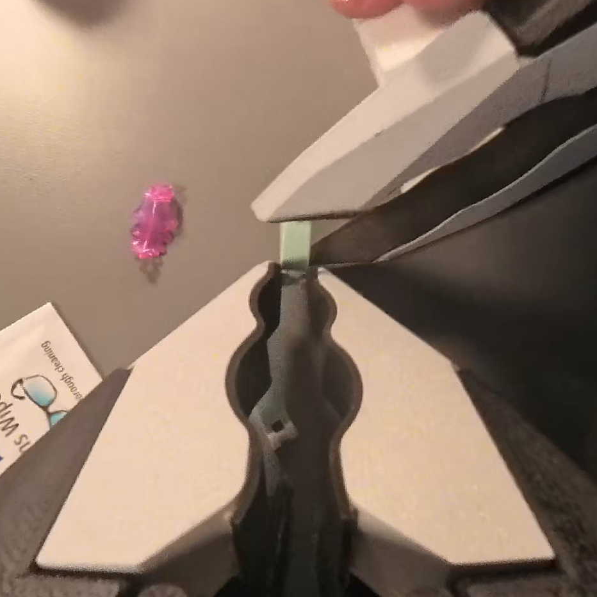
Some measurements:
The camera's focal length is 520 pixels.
> Which sits closer to the camera, point [479, 70] or point [237, 185], in this frame?
a) point [237, 185]
b) point [479, 70]
b)
> What's the distance to point [248, 521] from the camera position?
a) 2.7 inches
b) 4.9 inches
a)
> Checking: how far is point [291, 395] from my camera right now?
a) 3.3 inches
b) 11.1 inches
c) 6.1 inches
d) 1.8 inches
c)
